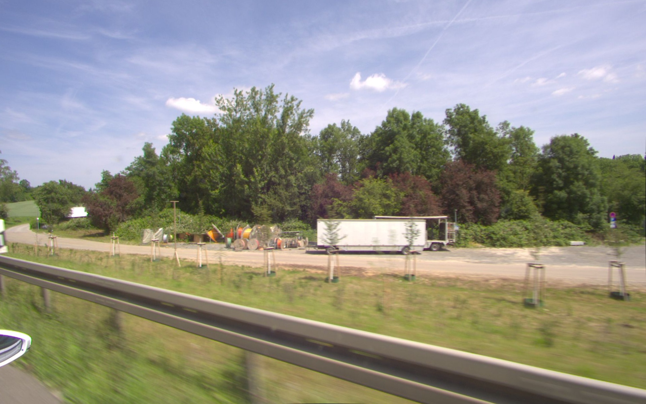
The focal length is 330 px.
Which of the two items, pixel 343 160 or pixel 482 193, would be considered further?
pixel 343 160

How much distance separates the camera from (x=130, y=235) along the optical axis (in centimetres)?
4537

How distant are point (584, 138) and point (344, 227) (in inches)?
1573

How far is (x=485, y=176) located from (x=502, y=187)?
3.19 meters

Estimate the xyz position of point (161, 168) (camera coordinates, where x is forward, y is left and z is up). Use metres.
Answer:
(52.28, 25.63, 6.00)

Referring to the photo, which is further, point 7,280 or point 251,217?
point 251,217

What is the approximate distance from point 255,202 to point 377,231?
75.3 feet

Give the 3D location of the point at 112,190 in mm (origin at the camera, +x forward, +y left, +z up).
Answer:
(50635, 32265, 2666)

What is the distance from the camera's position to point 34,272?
184 inches

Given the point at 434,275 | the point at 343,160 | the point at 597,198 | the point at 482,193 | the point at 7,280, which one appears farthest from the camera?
the point at 343,160

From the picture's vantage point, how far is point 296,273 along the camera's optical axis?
21.6 meters

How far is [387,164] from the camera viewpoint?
1709 inches

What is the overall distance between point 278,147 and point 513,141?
30.5 metres

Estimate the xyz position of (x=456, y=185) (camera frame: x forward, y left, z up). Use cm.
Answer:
(3976, -1595, 261)

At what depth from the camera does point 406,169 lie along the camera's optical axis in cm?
4372

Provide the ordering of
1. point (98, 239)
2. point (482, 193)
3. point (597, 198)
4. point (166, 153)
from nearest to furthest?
point (482, 193) → point (597, 198) → point (98, 239) → point (166, 153)

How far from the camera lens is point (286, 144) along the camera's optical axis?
1777 inches

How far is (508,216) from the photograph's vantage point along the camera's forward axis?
41.0 meters

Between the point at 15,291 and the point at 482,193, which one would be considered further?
the point at 482,193

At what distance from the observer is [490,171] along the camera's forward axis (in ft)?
131

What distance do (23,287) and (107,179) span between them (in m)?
63.0

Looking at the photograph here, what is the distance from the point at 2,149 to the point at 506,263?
97.4 metres

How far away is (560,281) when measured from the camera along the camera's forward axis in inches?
837
